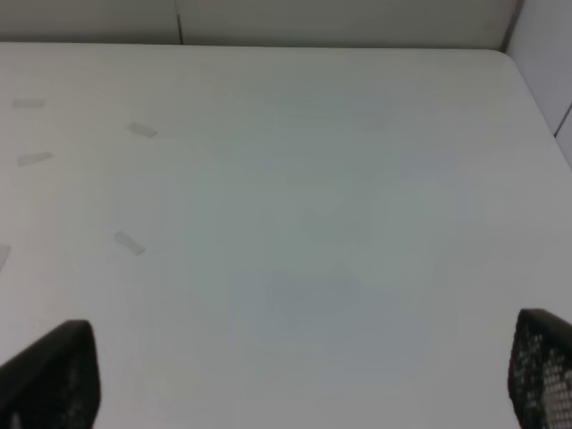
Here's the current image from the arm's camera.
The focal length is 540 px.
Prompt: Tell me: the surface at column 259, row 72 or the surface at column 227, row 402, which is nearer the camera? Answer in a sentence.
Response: The surface at column 227, row 402 is closer.

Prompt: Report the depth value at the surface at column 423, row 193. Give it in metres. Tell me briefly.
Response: Somewhere near 0.524 m.

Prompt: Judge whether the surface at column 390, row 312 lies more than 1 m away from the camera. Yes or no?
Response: no

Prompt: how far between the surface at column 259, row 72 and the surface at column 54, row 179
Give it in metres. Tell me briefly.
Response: Roughly 0.262 m in a straight line.

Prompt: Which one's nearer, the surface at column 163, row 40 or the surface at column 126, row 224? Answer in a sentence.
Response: Pretty sure it's the surface at column 126, row 224.

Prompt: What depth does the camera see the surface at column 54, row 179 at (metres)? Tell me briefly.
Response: Roughly 0.507 m.

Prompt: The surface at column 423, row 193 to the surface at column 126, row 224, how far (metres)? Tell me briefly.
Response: ~0.276 m

